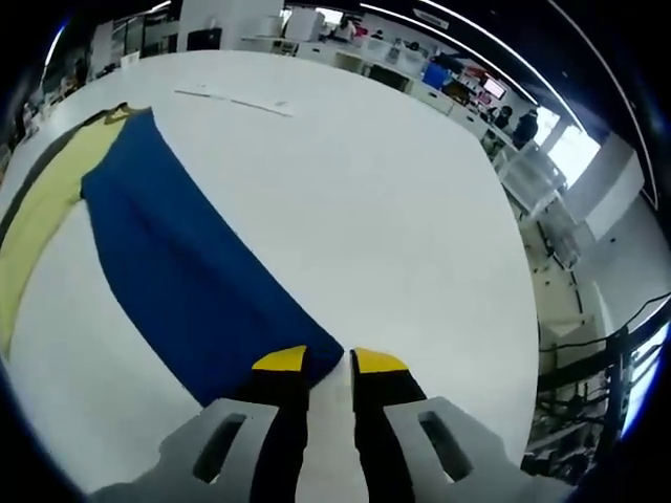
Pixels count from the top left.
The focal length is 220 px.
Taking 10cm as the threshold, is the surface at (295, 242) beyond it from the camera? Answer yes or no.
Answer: Yes
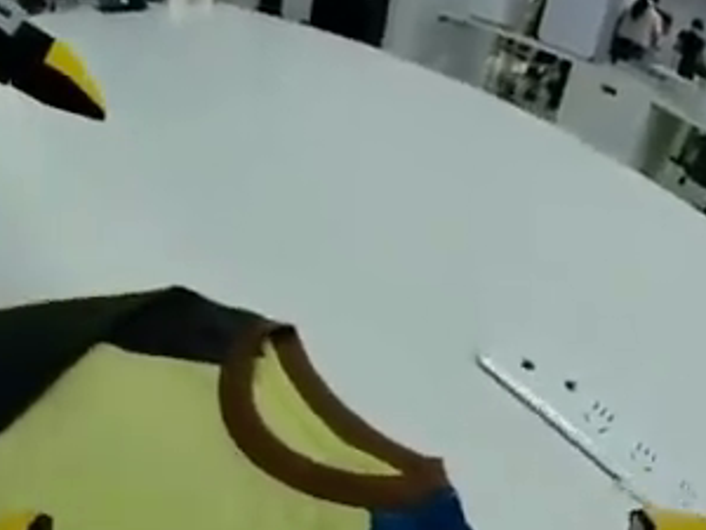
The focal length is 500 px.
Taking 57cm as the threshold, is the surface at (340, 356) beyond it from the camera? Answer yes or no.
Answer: No
